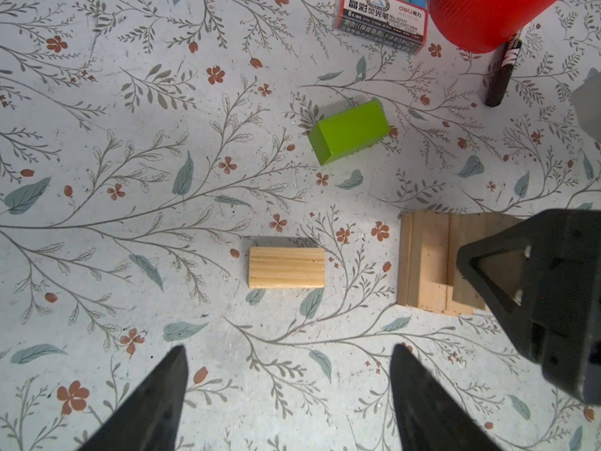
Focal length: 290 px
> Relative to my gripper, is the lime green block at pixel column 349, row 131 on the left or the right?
For the lime green block at pixel column 349, row 131, it's right.
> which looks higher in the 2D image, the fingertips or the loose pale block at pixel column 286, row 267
The loose pale block at pixel column 286, row 267 is higher in the 2D image.
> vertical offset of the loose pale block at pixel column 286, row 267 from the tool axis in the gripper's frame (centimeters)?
The gripper's vertical error to the loose pale block at pixel column 286, row 267, expressed in its own frame, is 6 cm down.
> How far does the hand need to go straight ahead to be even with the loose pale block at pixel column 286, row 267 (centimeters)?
Around 11 cm forward.
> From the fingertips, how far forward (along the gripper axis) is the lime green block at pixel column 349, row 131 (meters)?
Around 0.17 m to go.
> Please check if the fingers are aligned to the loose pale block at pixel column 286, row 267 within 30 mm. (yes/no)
No
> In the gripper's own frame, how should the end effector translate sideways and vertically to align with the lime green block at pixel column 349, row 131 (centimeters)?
The sideways and vertical offset from the gripper's axis to the lime green block at pixel column 349, row 131 is 5 cm right and 3 cm up.
